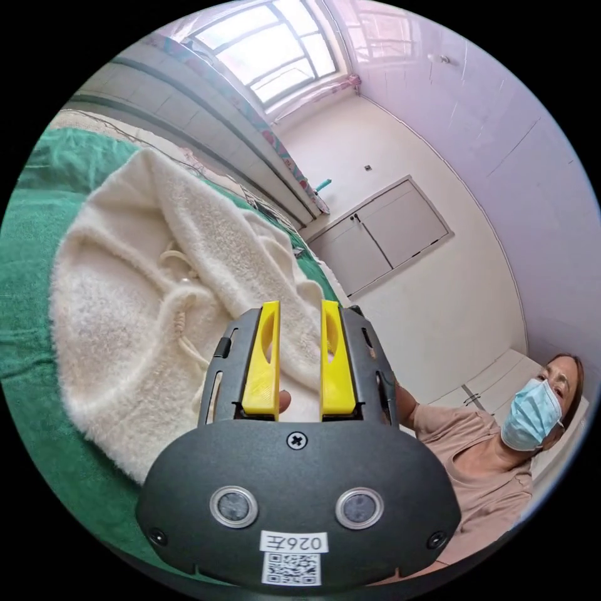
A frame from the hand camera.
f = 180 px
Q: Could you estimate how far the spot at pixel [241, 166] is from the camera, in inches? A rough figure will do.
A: 45 in
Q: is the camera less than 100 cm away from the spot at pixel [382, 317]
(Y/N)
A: N
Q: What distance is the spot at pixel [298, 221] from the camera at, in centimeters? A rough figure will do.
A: 245 cm
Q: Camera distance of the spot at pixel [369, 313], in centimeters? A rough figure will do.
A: 247 cm
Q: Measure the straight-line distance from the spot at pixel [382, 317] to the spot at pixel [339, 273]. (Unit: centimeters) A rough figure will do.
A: 90 cm
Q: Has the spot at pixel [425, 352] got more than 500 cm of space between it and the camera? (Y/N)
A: N
